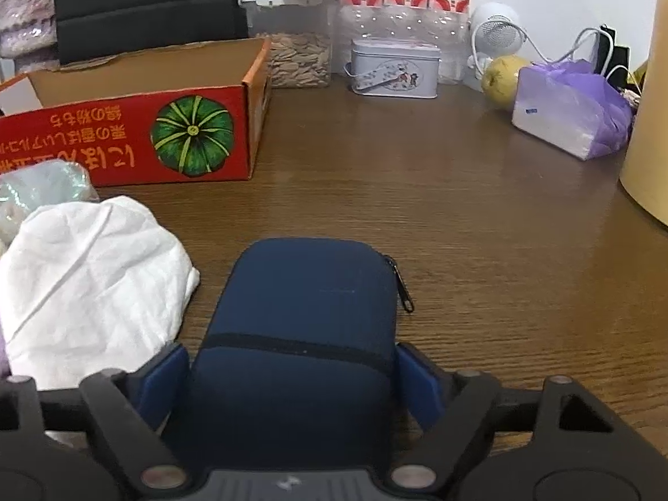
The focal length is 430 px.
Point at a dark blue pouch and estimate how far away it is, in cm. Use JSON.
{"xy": [290, 382], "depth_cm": 11.7}
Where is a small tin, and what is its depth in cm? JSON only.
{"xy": [386, 67], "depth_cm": 45.2}
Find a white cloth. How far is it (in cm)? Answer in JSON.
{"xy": [94, 287], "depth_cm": 14.8}
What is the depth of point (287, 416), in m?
0.111
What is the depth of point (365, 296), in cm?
14.5
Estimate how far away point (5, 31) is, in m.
0.437
